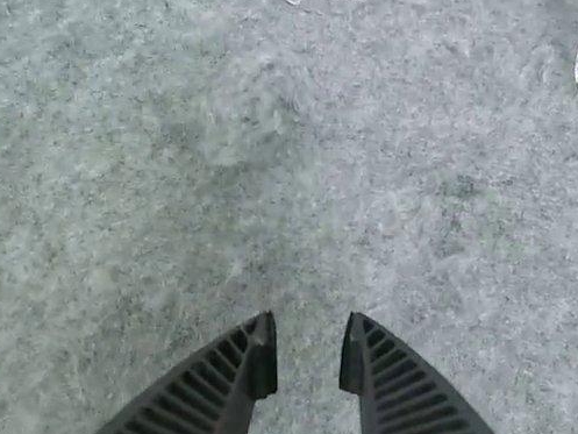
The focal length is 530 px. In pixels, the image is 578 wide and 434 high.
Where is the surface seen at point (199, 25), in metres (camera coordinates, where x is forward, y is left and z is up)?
(0.255, 0.043, 0.091)

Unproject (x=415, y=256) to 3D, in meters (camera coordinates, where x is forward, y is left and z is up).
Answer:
(0.217, -0.052, -0.016)

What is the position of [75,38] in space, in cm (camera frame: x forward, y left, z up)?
(24.8, 9.8, 8.2)

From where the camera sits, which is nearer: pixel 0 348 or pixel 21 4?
pixel 0 348

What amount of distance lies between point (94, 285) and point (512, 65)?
0.216m

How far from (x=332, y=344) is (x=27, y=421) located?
0.111 m

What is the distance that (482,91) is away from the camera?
25.2cm

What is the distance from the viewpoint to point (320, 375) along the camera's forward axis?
195 millimetres

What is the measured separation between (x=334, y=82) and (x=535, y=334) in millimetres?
140

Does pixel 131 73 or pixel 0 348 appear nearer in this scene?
pixel 0 348

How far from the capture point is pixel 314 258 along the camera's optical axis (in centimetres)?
21.3

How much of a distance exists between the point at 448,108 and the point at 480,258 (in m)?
0.074

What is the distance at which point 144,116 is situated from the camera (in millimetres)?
234

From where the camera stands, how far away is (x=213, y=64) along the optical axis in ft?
0.810

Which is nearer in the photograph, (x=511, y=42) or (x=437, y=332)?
(x=437, y=332)

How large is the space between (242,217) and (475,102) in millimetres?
123

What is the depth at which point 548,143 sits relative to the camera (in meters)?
0.243

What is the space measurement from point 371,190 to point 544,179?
79 mm

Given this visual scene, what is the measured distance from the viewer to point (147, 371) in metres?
0.192

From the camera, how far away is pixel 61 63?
0.242 m

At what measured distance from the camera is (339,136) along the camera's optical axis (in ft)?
0.778
